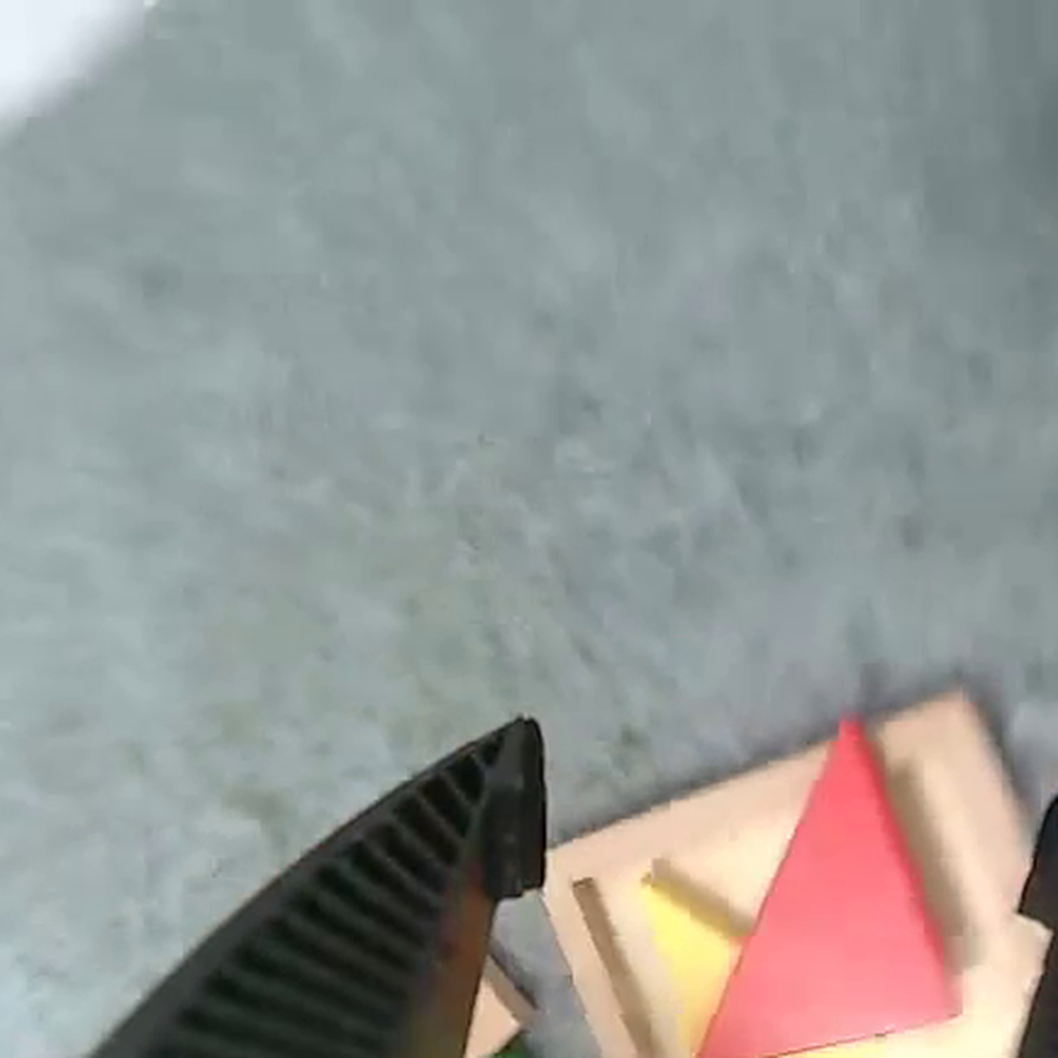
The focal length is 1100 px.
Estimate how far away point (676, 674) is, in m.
0.298
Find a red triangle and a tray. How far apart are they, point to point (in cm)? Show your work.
Red triangle: pixel (832, 937), depth: about 27.5 cm
Tray: pixel (978, 734), depth: about 25.4 cm
Offset across the image: about 6.1 cm
Depth offset = 27.5 - 25.4 = 2.1 cm
Total distance = sqrt(offset across the image^2 + depth offset^2) = sqrt(6.1^2 + 2.1^2) = 6.5 cm
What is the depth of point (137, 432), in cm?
38.7
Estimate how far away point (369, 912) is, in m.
0.098
